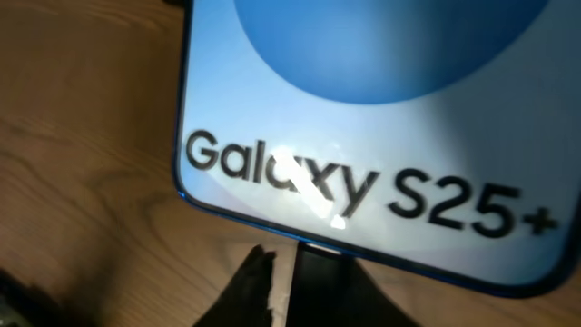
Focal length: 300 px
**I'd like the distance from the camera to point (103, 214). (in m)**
I'd estimate 0.363 m.

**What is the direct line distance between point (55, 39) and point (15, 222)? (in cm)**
Estimated: 28.1 cm.

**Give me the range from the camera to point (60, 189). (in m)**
Roughly 0.396 m.

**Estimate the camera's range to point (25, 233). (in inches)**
Depth: 15.9 in.

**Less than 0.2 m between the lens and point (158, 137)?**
nope

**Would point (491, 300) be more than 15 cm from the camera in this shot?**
yep

